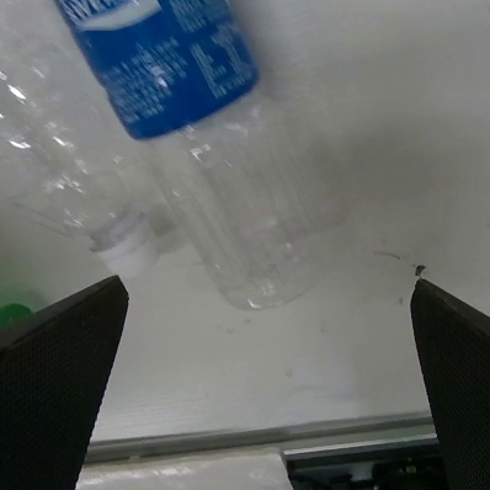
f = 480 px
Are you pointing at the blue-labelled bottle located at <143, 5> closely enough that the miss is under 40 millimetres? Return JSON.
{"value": false}
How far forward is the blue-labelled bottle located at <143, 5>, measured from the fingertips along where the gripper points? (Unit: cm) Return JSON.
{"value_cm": 8.6}
